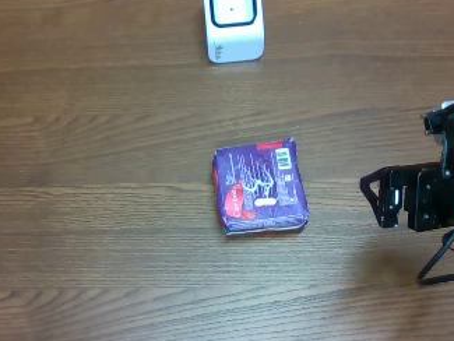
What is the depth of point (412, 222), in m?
0.663
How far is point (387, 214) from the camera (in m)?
0.679
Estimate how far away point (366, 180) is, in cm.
72.3
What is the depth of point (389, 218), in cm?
68.1
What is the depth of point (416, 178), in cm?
64.9
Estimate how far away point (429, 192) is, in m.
0.659
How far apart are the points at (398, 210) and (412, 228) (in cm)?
2.4
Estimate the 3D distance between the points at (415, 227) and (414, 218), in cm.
0.9
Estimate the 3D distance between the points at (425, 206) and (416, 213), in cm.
1.2
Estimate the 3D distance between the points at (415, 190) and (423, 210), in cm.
2.5
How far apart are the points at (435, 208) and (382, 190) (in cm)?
5.7
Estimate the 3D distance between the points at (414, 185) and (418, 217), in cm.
3.5
